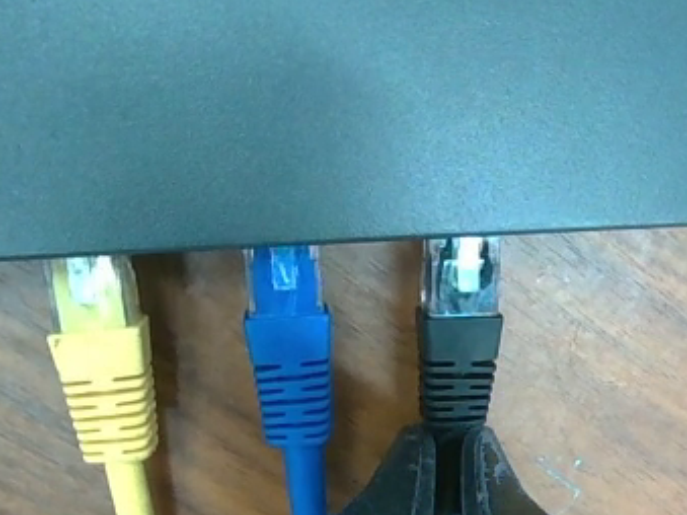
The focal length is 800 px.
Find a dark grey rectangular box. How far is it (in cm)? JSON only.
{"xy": [63, 49], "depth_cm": 9.5}
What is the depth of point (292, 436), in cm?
13.1
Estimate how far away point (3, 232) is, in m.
0.099
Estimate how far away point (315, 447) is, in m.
0.133
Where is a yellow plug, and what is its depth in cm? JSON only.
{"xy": [100, 345], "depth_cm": 12.1}
